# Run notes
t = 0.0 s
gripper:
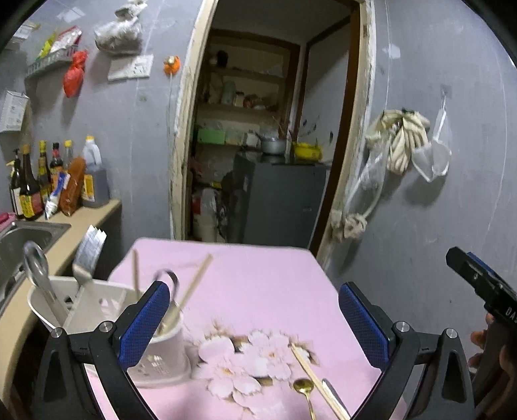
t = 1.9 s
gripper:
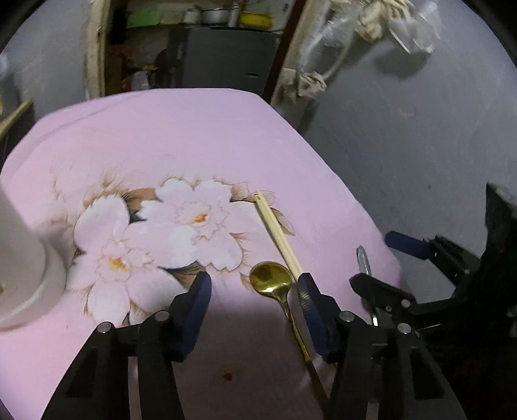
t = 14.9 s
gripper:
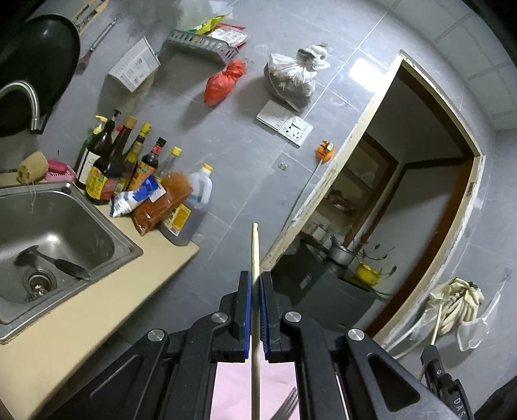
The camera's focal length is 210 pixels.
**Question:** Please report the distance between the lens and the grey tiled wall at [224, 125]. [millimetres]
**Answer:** approx. 626 mm

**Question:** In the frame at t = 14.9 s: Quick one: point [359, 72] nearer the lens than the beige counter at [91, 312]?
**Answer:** nope

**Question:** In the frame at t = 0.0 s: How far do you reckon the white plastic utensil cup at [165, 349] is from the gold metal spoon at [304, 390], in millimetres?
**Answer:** approx. 189 mm

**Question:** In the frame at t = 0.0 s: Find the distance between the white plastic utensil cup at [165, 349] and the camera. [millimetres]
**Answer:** approx. 139 mm

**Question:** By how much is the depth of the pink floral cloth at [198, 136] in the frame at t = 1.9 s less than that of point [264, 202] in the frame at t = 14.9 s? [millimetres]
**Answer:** 430 mm

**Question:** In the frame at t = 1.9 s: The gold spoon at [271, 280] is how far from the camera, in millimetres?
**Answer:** approx. 132 mm

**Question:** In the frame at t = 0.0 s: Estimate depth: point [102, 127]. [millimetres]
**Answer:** approx. 535 mm

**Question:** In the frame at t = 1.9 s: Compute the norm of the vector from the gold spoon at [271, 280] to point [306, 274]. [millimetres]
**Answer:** approx. 28 mm

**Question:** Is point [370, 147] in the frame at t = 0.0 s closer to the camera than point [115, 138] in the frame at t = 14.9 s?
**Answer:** nope

